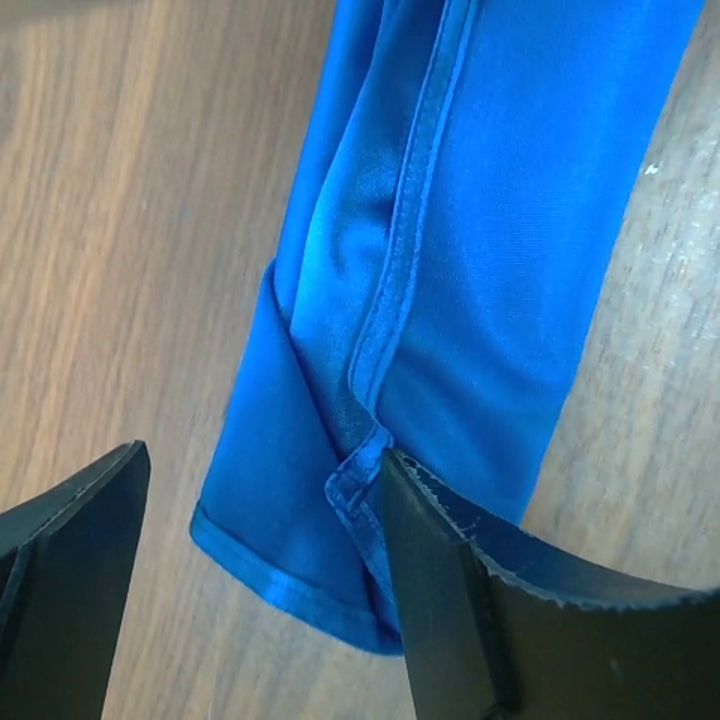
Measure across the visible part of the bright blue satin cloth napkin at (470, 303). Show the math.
Actual size ≈ 8.0 cm
Edges: (281, 238), (582, 342)
Size in the image = sqrt((582 - 281)^2 + (342 - 238)^2) = 318 px
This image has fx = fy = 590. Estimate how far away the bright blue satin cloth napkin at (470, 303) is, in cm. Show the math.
Distance = focal length * actual size / size in the image = 590 * 8.0 / 318 = 14.8 cm
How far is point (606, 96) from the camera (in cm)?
13.3
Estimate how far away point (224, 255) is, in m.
0.180
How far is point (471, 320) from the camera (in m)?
0.139
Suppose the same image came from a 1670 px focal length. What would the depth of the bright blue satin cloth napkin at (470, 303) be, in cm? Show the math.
Distance = focal length * actual size / size in the image = 1670 * 8.0 / 318 = 42.0 cm
